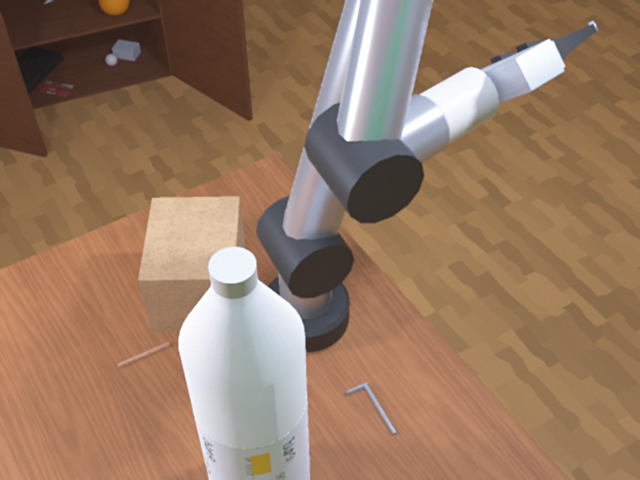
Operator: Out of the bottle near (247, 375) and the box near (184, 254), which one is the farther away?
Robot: the box
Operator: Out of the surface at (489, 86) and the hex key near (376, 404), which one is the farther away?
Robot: the hex key near (376, 404)
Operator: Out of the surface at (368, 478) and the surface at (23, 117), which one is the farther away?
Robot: the surface at (23, 117)
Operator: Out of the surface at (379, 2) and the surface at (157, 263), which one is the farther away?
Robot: the surface at (157, 263)
